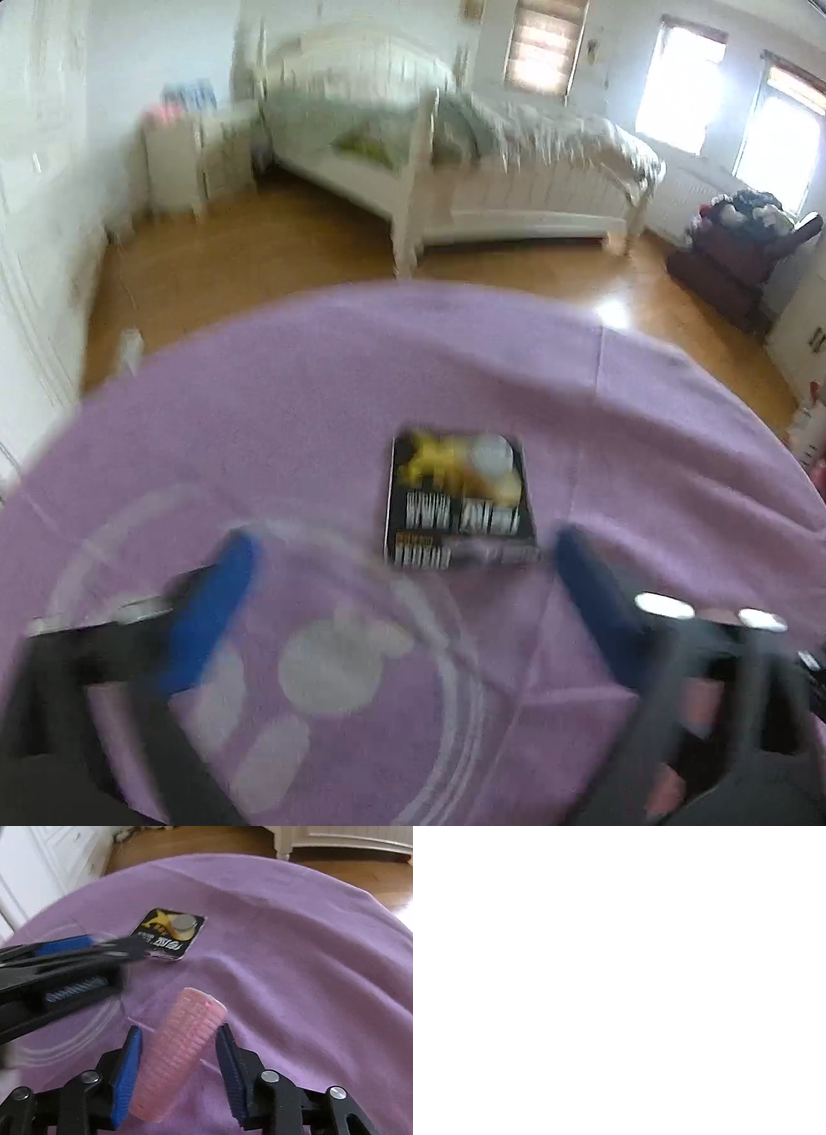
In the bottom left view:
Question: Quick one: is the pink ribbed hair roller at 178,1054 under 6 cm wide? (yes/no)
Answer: yes

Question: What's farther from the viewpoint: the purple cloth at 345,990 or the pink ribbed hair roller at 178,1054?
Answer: purple cloth

